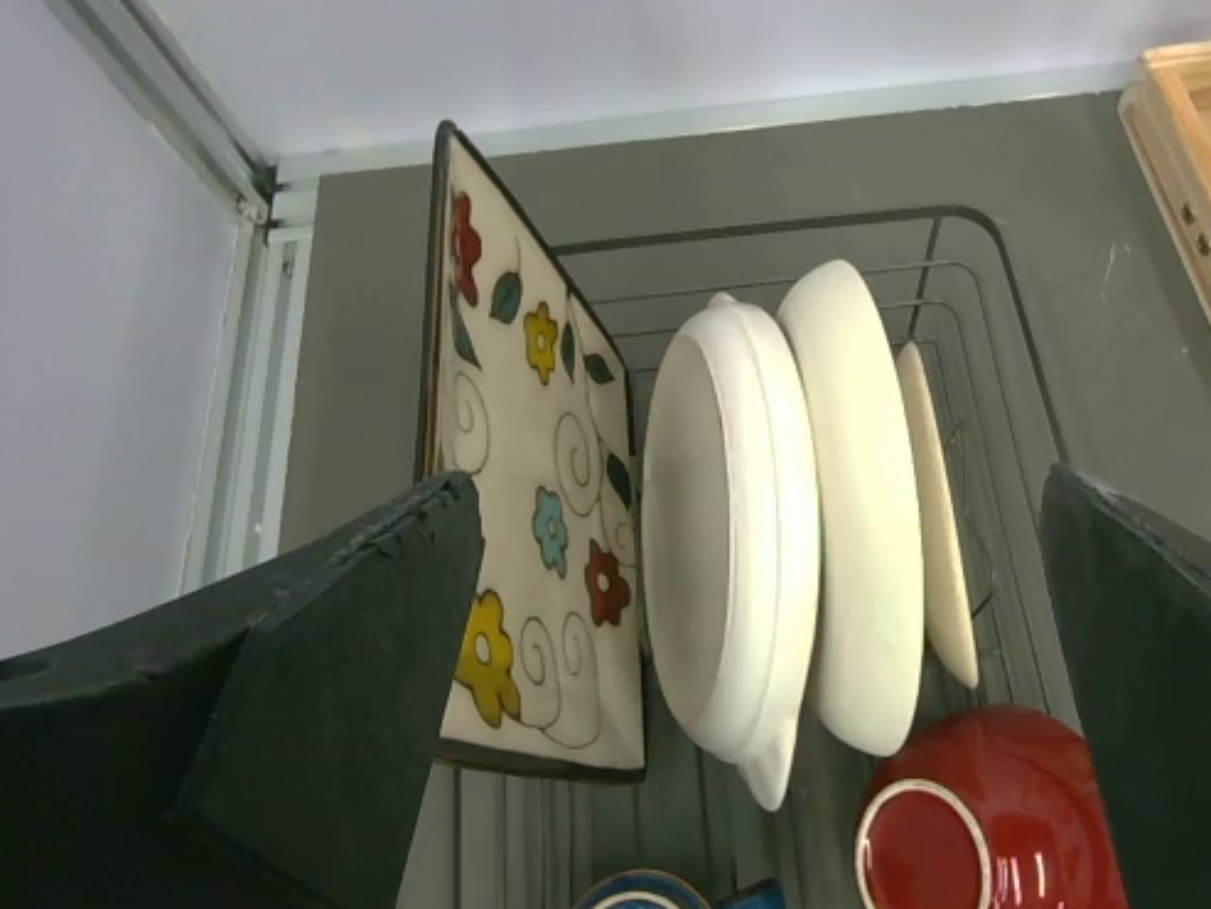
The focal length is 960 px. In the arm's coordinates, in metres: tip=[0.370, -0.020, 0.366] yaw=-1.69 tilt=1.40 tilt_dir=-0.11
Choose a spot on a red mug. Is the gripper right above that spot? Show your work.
Red mug: at (986, 856)
Going straight down, the gripper lands at: (780, 732)
Offset right in the image: about 0.071 m
Offset up in the image: about -0.037 m
Image right, in the arm's axes = (cos(yaw), sin(yaw)) = (cos(-1.69), sin(-1.69)) = (-0.119, -0.993)
Image up, in the arm's axes = (-sin(yaw), cos(yaw)) = (0.993, -0.119)
Move = offset right * image right + offset up * image up = 0.071 * (-0.119, -0.993) + (-0.037) * (0.993, -0.119) = (-0.045, -0.066) m
Goal = tip + move = (0.370, -0.020) + (-0.045, -0.066) = (0.325, -0.086) m
Length of the move = sqrt((-0.045)^2 + (-0.066)^2) = 0.080 m
Lined up (within 0.02 m)? 0.080 >= 0.02, so no
